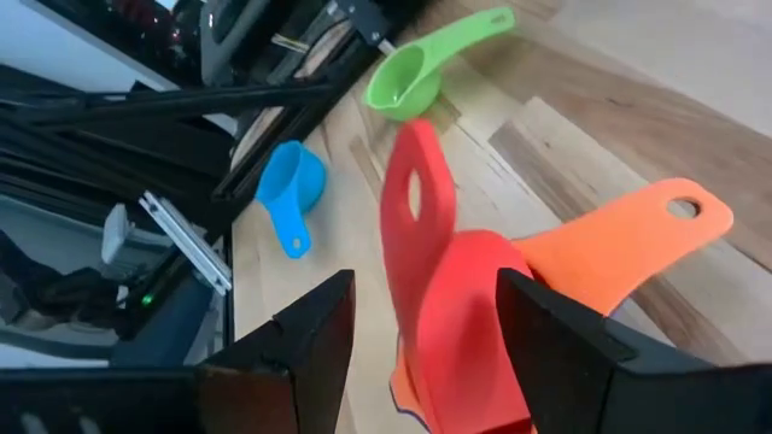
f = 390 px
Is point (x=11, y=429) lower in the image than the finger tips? Yes.
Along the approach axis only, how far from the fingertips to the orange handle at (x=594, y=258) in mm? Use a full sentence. Along where the gripper points, the separation between its tips and the orange handle at (x=594, y=258) is 32 mm.
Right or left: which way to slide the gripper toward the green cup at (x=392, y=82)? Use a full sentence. Relative to the end effector, the green cup at (x=392, y=82) falls on the left.
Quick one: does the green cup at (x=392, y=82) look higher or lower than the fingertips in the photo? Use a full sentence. The green cup at (x=392, y=82) is higher in the photo.
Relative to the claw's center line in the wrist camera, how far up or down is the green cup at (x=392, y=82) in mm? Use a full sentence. In the eye-in-hand camera, the up/down gap between the gripper's aim and the green cup at (x=392, y=82) is 46 mm up.
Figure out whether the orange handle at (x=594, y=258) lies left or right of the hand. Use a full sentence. To line up with the orange handle at (x=594, y=258), the gripper must shift right.
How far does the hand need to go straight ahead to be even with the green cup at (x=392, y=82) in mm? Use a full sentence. Looking down the gripper's axis, the fingertips are behind the green cup at (x=392, y=82) by 283 mm.
